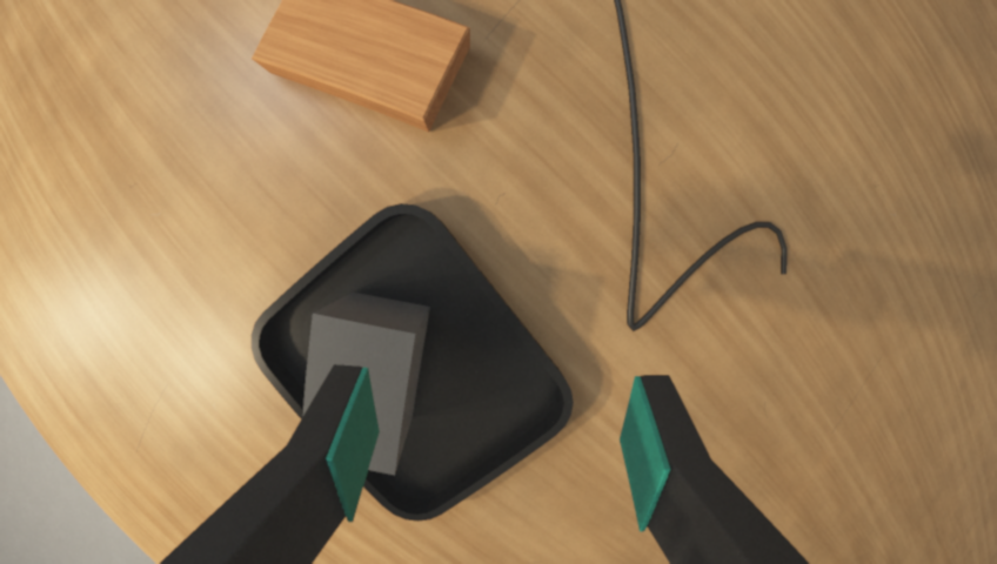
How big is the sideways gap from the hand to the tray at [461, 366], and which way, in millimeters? left: 22 mm
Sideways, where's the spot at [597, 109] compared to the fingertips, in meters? right: 0.048 m
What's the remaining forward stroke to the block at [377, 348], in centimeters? about 4.9 cm
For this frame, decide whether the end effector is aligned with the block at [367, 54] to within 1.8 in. no
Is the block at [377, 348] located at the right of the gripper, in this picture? no
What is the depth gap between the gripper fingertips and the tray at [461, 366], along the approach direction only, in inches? about 4.0 in
